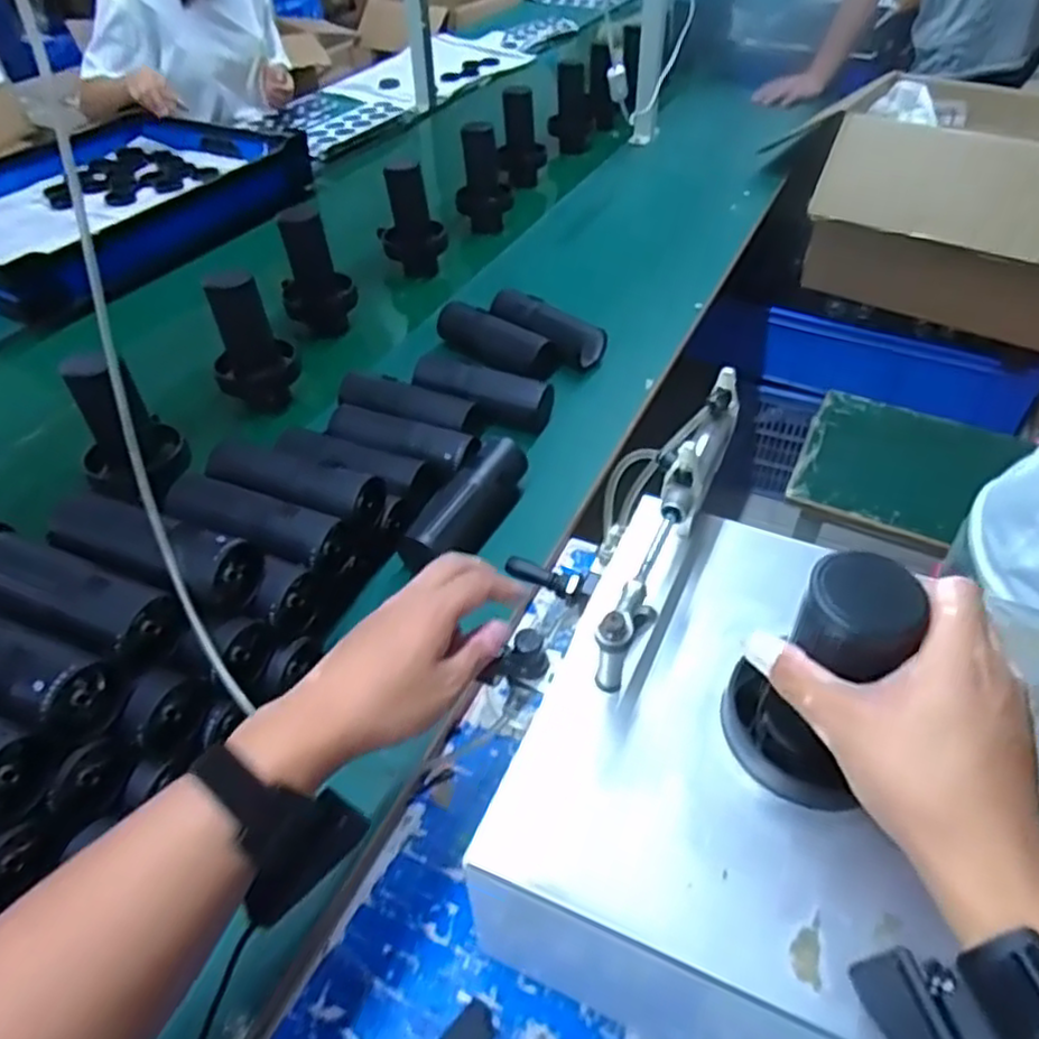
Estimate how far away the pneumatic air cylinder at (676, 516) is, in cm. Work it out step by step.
Opposite edges: (735, 368), (595, 682)
Real size ≈ 23.4 cm
Size in the image = √((735 − 595)² + (682 − 368)²) = 344 px
Focal length ≈ 750 px
Distance = focal length × real size ÷ size in the image = 750 × 23.4 ÷ 344 = 51.0 cm
